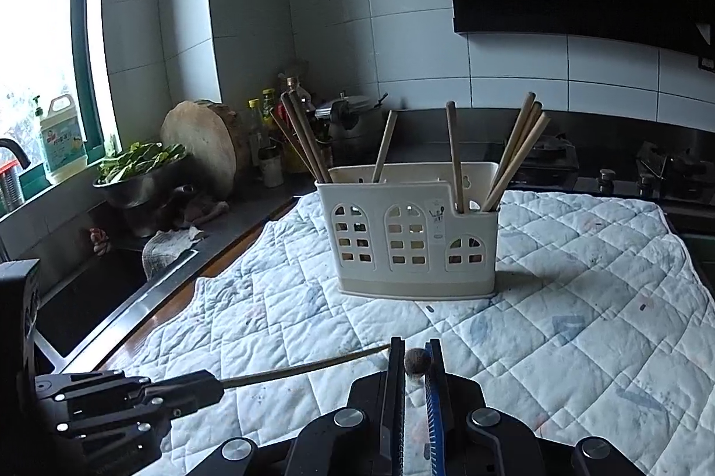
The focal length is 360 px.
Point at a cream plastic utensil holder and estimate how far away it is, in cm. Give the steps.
Position in the image: (399, 240)
Opposite edges: (329, 234), (497, 230)
Apparent span = √((497 - 329)² + (234 - 230)²) = 168 px
Real span ≈ 18.6 cm
Depth = focal length × real span / apparent span = 360 × 18.6 / 168 = 39.9 cm
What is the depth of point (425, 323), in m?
0.38
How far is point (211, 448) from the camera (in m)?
0.25
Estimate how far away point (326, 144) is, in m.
0.91
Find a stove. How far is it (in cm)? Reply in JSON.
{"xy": [584, 177], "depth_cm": 82.2}
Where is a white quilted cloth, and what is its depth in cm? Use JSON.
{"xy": [600, 334], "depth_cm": 33.1}
